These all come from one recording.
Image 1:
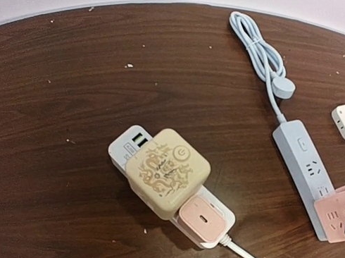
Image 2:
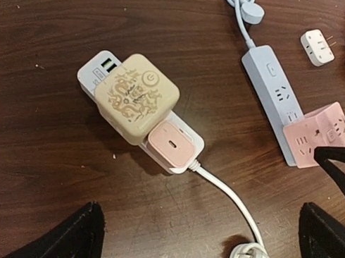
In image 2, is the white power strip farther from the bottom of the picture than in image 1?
yes

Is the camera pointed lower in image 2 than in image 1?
yes

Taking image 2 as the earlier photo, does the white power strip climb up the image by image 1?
no

